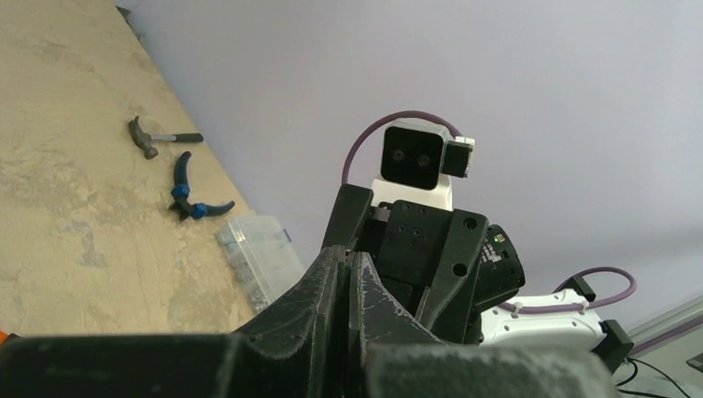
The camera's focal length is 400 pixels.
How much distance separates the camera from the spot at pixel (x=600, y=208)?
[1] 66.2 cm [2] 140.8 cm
1
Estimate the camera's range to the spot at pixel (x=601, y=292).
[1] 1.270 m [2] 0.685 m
2
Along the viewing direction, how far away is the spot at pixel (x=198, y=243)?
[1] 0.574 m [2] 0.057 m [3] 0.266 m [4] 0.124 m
1
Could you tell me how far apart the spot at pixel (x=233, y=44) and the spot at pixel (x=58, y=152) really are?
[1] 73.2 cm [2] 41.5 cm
2
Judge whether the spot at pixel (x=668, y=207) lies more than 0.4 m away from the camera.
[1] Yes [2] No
1
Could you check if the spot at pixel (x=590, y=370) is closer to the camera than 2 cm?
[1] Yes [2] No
2
